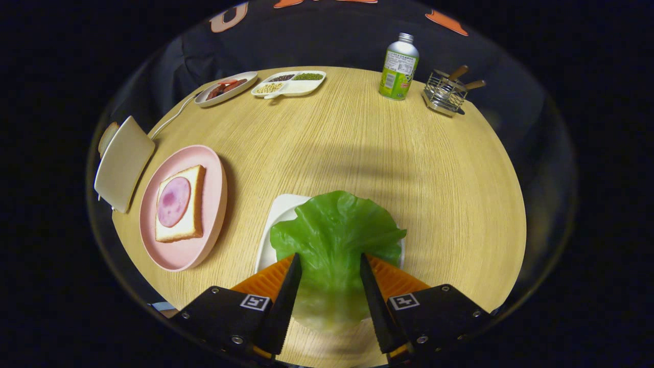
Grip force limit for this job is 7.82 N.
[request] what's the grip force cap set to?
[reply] 7.82 N
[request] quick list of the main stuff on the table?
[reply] lettuce, bread with a pink slice, plates, bottle, wire basket, divided dish
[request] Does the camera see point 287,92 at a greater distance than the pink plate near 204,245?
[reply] yep
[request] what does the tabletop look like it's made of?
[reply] light wood or wood-grain laminate
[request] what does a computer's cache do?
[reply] It keeps frequently used data in fast storage so it can be accessed more quickly.
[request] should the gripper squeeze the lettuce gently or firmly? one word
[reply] Gently
